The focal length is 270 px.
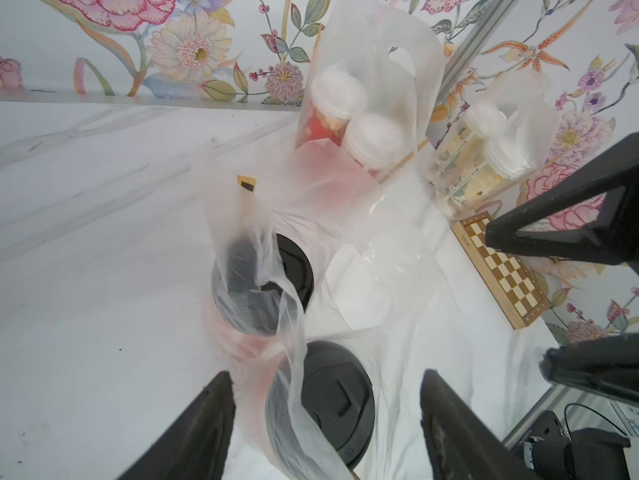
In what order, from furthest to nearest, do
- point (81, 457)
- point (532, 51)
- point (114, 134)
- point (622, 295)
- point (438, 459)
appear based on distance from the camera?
point (532, 51), point (622, 295), point (114, 134), point (81, 457), point (438, 459)

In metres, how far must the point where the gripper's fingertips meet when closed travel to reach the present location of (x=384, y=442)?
0.360

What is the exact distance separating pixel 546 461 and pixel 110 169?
2.490 feet

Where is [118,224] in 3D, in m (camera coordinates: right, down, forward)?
(-0.275, -0.020, 0.378)

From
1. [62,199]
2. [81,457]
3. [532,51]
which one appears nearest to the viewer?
[81,457]

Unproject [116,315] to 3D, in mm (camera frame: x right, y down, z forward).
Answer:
(-244, 85, 333)

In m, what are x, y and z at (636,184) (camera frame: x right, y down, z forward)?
(0.138, -0.023, 0.112)

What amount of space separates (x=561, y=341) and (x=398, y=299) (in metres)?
0.490

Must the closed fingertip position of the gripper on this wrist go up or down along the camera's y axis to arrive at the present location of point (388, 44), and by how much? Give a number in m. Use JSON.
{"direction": "up", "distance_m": 0.291}

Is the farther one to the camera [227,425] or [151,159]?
[151,159]

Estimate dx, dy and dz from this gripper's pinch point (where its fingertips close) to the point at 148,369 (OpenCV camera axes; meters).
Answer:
(-0.201, 0.092, 0.226)

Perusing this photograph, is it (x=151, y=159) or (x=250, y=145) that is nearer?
(x=151, y=159)

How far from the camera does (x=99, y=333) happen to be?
1.052 feet

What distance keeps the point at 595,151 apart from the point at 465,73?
36.3 cm

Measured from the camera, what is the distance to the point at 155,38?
44.3cm

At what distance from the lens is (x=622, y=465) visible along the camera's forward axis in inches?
12.78

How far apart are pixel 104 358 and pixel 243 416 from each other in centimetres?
16.9

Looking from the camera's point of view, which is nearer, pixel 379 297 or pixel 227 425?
pixel 227 425

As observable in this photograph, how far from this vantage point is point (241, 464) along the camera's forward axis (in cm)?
31.4

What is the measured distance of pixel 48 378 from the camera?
29.0 cm

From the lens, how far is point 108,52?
43.4 cm

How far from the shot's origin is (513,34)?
61.2 cm

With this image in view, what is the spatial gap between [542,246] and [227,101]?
0.610 meters

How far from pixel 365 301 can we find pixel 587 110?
23.19 inches

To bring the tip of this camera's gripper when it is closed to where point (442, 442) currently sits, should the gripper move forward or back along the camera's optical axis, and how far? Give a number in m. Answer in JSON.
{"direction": "back", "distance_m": 0.017}

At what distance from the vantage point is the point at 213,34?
46.9cm

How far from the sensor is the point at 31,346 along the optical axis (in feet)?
0.972
